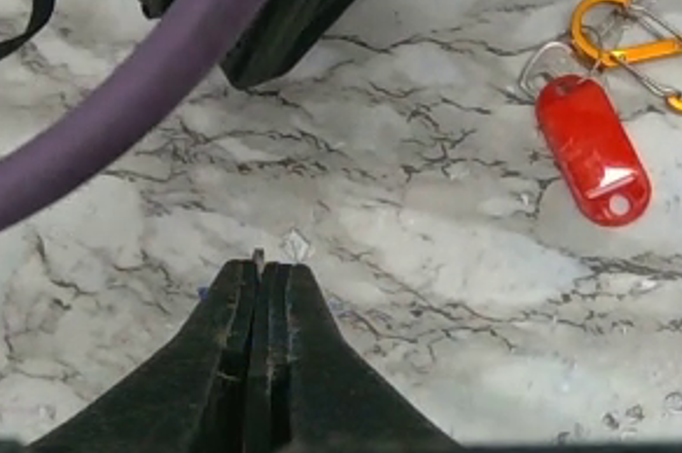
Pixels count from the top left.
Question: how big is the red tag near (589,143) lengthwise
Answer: From one end to the other, the red tag near (589,143) is roughly 49mm.

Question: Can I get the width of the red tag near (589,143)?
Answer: In reality, the red tag near (589,143) is 22mm wide.

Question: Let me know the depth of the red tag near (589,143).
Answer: The camera depth at the red tag near (589,143) is 277mm.

